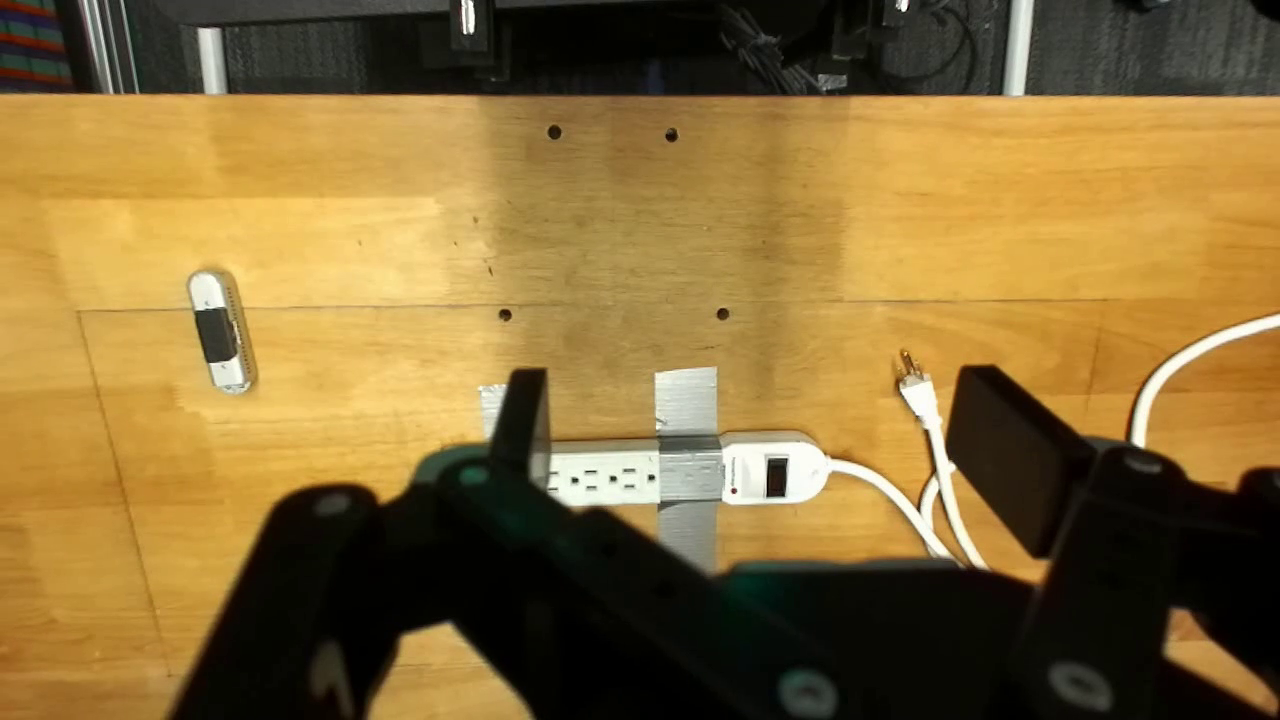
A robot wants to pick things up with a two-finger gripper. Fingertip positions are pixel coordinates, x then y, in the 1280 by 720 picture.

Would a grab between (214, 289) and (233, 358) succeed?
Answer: No

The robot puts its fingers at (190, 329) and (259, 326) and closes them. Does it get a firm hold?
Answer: Yes

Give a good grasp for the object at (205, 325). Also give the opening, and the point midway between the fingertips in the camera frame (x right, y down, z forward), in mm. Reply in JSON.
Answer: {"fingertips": [[194, 333], [256, 328]], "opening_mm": 45, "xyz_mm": [-302, -24, 531]}

